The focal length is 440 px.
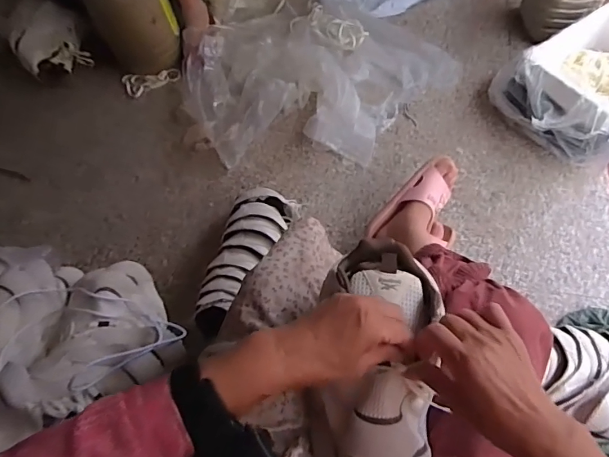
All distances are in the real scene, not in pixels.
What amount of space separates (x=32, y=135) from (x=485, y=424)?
4.385 feet

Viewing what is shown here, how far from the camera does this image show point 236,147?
3.651 feet

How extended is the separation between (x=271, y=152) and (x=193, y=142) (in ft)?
0.64

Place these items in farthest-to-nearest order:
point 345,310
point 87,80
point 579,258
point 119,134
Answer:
point 87,80 > point 119,134 > point 579,258 > point 345,310

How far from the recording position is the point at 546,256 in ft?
3.01

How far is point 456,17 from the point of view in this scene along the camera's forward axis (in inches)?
52.03

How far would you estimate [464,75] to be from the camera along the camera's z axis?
120.8 cm

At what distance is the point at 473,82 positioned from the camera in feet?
3.92

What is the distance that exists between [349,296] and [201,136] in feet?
2.78

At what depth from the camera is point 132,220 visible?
105.0 cm

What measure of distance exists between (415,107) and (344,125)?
0.23 meters

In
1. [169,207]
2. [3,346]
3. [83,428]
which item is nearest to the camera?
[83,428]

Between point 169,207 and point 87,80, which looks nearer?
point 169,207

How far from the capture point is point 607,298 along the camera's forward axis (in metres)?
0.85

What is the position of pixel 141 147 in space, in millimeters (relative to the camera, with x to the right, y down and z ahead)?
(-410, -205, 1147)

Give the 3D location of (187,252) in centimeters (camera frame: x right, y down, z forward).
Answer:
(-26.1, 5.3, 100.9)

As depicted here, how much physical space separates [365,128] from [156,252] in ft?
1.92

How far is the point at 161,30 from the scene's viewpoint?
1.17 m

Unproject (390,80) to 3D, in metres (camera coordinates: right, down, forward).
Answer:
(0.237, -0.406, 1.184)

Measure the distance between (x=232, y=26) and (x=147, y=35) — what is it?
234 millimetres

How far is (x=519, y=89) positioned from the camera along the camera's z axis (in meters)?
1.04

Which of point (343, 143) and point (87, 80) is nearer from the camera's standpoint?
point (343, 143)

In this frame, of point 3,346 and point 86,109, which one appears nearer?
point 3,346
